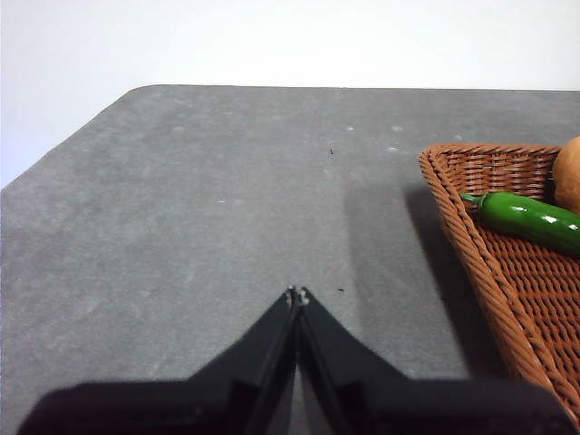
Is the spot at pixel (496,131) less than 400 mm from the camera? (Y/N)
N

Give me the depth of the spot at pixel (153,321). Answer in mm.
About 273 mm from the camera.

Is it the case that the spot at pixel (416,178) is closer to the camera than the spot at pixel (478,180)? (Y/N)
N

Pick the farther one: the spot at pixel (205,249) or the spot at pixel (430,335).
It's the spot at pixel (205,249).

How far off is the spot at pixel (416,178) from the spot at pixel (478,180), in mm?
Approximately 84 mm.

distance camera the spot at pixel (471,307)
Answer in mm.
Approximately 286 mm.

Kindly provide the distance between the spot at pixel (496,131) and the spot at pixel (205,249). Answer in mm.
Straight line: 438 mm.

